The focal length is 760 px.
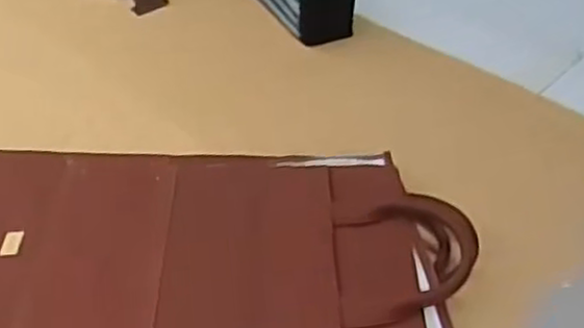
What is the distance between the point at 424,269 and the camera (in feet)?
2.157

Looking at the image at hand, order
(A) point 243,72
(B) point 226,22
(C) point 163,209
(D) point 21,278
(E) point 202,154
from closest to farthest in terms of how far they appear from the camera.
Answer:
1. (D) point 21,278
2. (C) point 163,209
3. (E) point 202,154
4. (A) point 243,72
5. (B) point 226,22

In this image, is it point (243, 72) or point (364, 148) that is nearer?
point (364, 148)

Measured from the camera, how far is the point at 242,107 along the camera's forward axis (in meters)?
0.847

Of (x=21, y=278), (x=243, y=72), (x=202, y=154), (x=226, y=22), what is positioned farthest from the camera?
(x=226, y=22)

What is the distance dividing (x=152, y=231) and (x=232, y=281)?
9.0 cm

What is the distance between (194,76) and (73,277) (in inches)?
12.73

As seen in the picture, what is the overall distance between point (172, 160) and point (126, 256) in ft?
0.440

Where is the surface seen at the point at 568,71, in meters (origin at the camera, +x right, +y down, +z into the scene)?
(0.329, -0.113, 0.981)

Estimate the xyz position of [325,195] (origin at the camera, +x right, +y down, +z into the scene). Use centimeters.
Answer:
(2.9, 2.8, 71.3)

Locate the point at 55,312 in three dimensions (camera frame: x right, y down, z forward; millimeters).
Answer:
(-191, 122, 600)

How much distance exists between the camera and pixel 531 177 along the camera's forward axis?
0.747 meters

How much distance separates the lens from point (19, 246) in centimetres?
64.5

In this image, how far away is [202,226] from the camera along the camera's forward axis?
0.674 m

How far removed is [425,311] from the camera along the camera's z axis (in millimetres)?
623

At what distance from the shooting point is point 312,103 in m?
0.860

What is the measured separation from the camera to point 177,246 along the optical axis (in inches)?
25.88

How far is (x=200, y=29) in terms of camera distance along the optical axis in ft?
3.148

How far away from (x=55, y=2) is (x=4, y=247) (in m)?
0.456

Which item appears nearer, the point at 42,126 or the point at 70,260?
the point at 70,260

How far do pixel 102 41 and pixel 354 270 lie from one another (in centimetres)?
45.6

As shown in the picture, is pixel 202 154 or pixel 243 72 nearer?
pixel 202 154

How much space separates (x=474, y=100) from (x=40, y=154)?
0.450m
